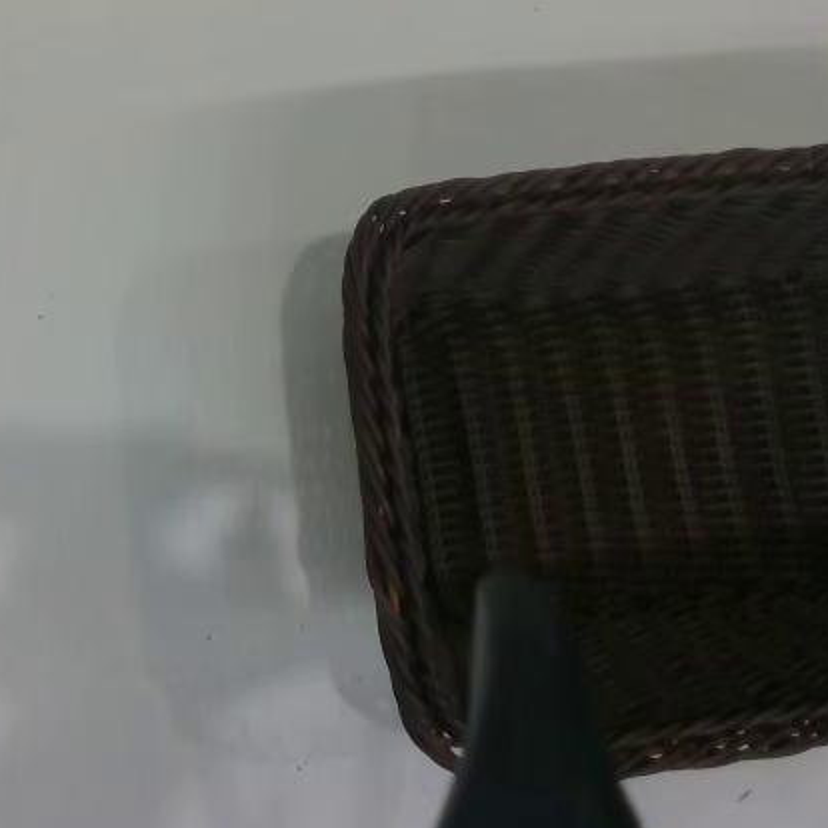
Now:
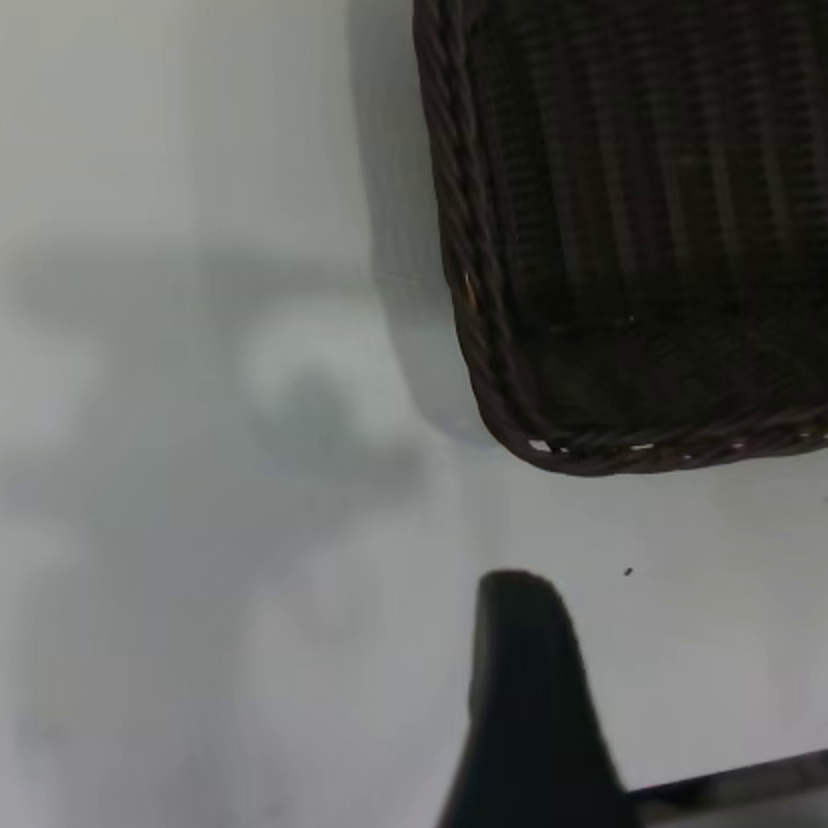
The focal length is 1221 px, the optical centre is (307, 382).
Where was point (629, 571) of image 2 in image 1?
out of view
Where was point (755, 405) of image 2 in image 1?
[669, 715]
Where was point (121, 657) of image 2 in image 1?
out of view
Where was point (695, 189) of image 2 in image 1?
[608, 485]
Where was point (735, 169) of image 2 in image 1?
[645, 467]
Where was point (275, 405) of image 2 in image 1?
[195, 686]
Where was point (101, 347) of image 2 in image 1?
[21, 622]
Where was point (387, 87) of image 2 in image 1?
[317, 375]
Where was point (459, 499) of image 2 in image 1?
[378, 789]
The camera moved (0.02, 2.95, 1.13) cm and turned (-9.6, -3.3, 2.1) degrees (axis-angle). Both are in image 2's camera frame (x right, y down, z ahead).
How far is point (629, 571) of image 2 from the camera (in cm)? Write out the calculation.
Same point in image 1: out of view, so can't triangulate
Depth ≈ 50.4 cm
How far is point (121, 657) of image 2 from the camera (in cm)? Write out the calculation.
Same point in image 1: out of view, so can't triangulate
Depth ≈ 48.8 cm
